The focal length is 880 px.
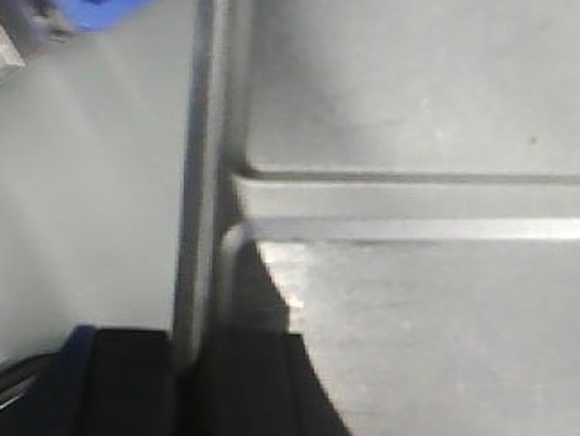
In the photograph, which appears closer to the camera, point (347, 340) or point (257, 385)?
point (257, 385)

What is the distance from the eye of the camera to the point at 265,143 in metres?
0.133

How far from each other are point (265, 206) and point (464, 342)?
40mm

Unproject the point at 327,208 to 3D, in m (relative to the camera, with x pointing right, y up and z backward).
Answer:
(0.006, 0.001, -0.135)

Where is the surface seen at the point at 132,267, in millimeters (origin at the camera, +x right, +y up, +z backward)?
(-188, -59, -1042)

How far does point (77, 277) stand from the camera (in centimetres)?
98.0

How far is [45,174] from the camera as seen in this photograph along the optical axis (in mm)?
968

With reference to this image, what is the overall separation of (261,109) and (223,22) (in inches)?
0.58

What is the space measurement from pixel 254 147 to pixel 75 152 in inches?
34.76

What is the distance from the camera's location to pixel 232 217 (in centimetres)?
13.2

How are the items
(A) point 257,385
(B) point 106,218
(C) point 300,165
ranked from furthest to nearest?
1. (B) point 106,218
2. (C) point 300,165
3. (A) point 257,385

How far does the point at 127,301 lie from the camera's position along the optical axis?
1036mm

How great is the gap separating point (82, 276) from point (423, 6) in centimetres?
89.1

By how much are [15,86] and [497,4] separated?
2.941ft

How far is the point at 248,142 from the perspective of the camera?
132 millimetres

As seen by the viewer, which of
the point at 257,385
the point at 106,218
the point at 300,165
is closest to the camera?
the point at 257,385

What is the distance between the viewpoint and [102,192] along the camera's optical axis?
3.266 feet

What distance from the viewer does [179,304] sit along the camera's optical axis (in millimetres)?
119

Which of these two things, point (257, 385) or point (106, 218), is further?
point (106, 218)

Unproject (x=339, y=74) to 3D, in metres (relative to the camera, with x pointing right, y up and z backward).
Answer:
(0.007, 0.021, -0.133)

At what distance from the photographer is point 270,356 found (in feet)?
0.351

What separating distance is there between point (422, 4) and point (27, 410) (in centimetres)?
8.2
